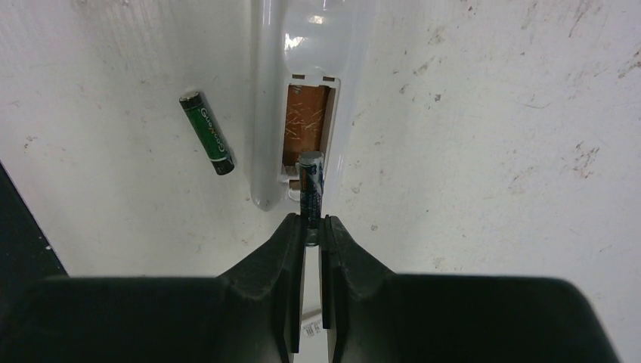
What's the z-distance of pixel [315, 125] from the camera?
Pixel [315, 125] appears at a camera distance of 15.8 centimeters.
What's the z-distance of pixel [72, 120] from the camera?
Pixel [72, 120] appears at a camera distance of 15.1 centimeters.
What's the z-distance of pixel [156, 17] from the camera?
Pixel [156, 17] appears at a camera distance of 13.6 centimeters.
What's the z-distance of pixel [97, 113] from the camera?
Pixel [97, 113] appears at a camera distance of 15.1 centimeters.
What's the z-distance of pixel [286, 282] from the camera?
Pixel [286, 282] appears at a camera distance of 8.0 centimeters.
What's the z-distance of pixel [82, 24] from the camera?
Pixel [82, 24] appears at a camera distance of 13.2 centimeters.
